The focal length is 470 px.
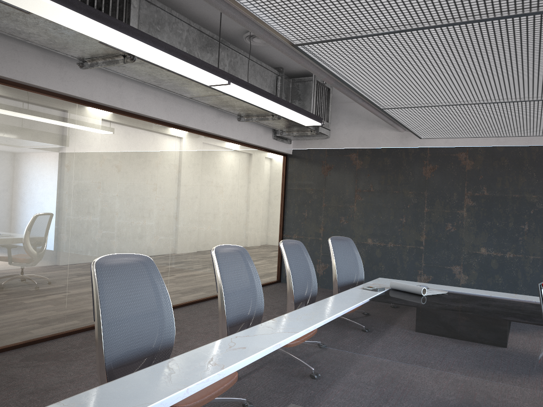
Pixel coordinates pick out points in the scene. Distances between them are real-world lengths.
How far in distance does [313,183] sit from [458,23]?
6.63 m

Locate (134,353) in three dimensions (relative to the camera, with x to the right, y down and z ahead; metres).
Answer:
(-0.65, 0.72, 2.25)

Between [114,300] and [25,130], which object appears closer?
[114,300]

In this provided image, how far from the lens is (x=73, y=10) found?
8.55 feet

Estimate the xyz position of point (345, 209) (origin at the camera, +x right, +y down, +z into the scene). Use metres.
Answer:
(1.31, 0.10, 8.36)

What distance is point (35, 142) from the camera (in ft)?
14.6

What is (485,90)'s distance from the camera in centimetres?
323

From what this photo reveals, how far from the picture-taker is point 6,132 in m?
4.20

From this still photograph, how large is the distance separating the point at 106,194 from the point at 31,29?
2.09m

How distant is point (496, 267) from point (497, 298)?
11.2 feet

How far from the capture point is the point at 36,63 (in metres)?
4.30

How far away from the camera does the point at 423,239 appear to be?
770cm

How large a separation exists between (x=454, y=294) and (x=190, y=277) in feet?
12.0

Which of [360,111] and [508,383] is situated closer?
[508,383]

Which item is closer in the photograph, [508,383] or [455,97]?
[508,383]

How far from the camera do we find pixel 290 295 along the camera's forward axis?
374 centimetres

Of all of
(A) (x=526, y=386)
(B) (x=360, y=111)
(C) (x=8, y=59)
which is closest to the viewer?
(A) (x=526, y=386)

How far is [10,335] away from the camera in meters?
4.32

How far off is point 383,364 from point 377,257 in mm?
6038

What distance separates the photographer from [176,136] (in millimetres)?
6197

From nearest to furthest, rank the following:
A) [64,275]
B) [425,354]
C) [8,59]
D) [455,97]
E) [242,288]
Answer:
[425,354] → [242,288] → [455,97] → [8,59] → [64,275]

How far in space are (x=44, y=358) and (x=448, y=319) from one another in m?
3.39

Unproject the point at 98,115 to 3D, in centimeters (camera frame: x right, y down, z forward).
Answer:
(-187, -95, 508)
